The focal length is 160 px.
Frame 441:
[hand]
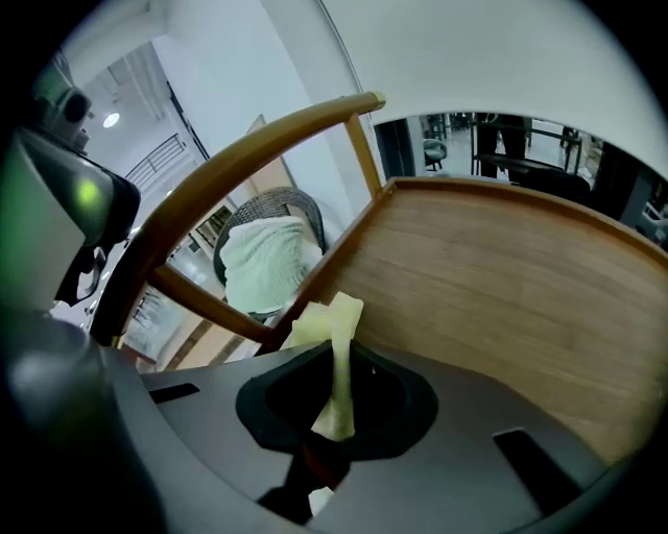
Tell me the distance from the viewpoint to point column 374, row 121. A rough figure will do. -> Approximately 441 mm
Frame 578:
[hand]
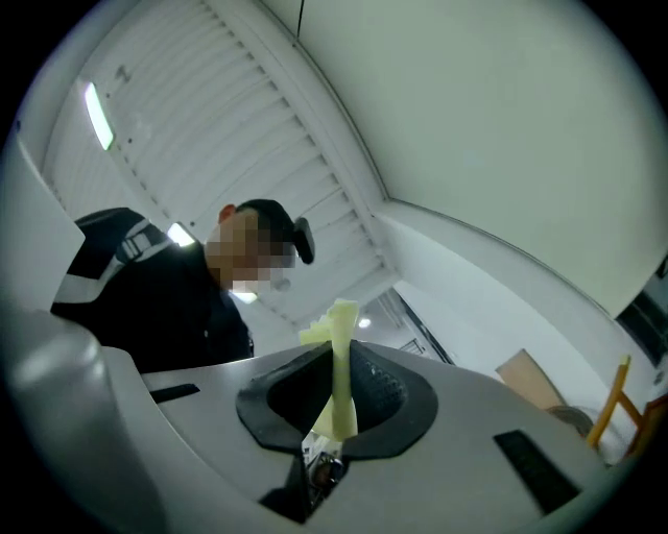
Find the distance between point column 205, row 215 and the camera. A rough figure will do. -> Approximately 1363 mm
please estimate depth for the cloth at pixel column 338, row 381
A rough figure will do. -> Approximately 94 mm
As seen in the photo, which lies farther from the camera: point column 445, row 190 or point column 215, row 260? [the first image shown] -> Point column 215, row 260
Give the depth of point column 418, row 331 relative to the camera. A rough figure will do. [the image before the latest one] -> Approximately 99 mm
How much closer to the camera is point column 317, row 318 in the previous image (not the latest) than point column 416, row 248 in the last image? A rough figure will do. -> 1003 mm
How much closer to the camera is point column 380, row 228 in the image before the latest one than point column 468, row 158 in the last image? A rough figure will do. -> 323 mm
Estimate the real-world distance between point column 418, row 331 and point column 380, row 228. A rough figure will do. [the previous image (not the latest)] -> Approximately 116 mm
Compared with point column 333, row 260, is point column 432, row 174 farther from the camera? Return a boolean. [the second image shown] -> False
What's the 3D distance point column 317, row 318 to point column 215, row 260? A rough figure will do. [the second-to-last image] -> Approximately 706 mm
